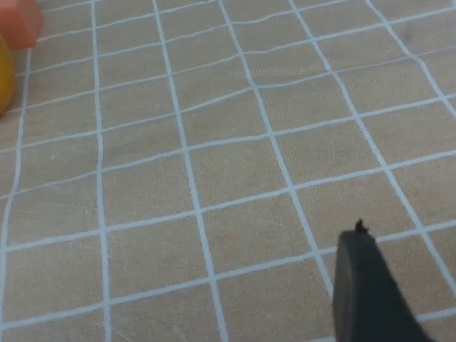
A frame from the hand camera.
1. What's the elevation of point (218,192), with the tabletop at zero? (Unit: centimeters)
0.0 cm.
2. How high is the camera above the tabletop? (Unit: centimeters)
21.8 cm.
